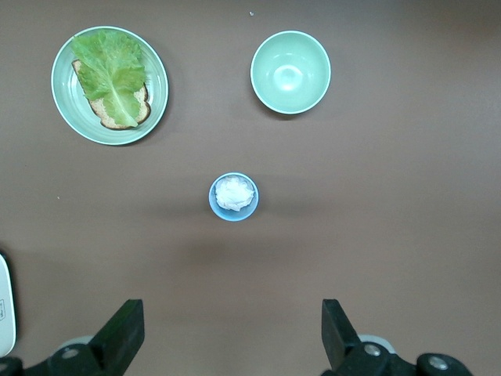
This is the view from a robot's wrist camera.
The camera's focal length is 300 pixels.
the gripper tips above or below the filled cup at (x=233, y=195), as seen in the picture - Below.
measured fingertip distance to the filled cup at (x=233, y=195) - 36.1 centimeters.
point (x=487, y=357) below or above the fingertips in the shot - Below.
